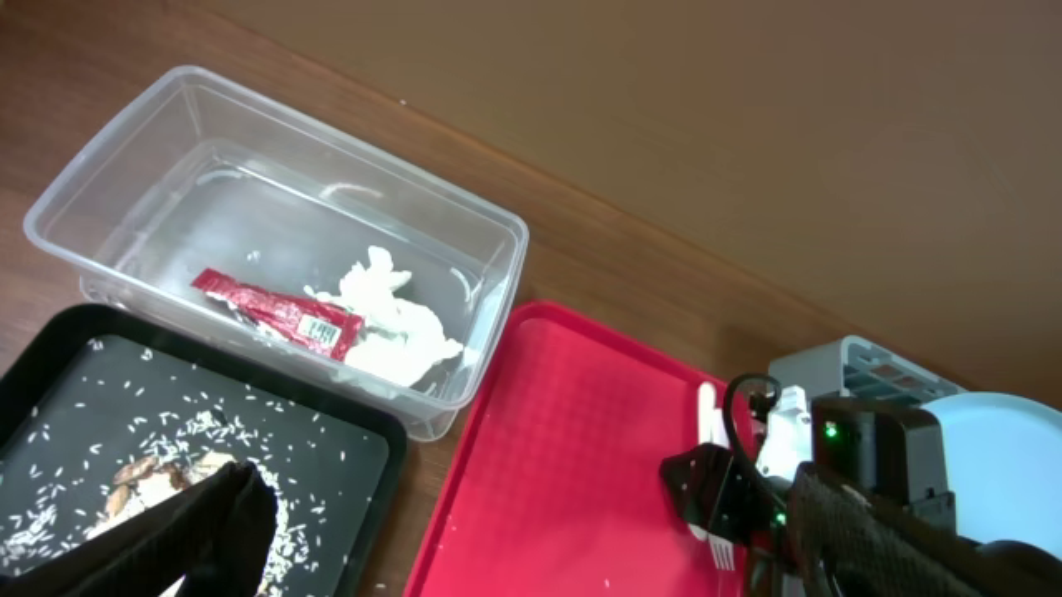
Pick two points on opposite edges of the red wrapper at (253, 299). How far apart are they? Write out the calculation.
Physical span ≈ 13.7 cm
Opposite edges: (196, 277), (353, 340)
Span in pixels = √((353 - 196)² + (340 - 277)²) = 169 px
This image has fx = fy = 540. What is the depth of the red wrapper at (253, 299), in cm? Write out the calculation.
Distance from the camera = focal length × physical span / span in pixels = 540 × 13.7 / 169 = 43.8 cm
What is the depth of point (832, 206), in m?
0.59
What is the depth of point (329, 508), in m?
0.42
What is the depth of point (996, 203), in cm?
53.3
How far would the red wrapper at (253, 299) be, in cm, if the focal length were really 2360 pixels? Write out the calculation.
Distance from the camera = focal length × physical span / span in pixels = 2360 × 13.7 / 169 = 191.3 cm
